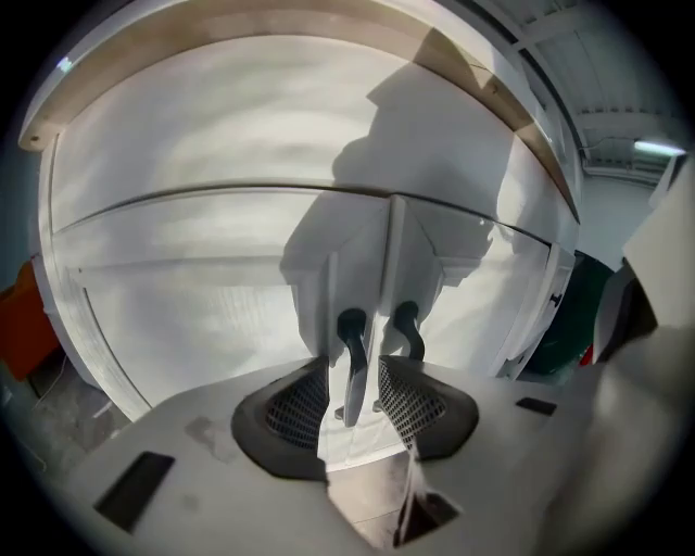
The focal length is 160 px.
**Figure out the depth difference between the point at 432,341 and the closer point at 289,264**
3.3 cm

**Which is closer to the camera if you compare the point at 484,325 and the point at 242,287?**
the point at 242,287

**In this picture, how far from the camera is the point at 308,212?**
6.9 cm

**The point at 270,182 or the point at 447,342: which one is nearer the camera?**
the point at 270,182

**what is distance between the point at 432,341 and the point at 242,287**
14.9 cm

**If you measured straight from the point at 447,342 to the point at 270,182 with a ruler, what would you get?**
17.7 cm

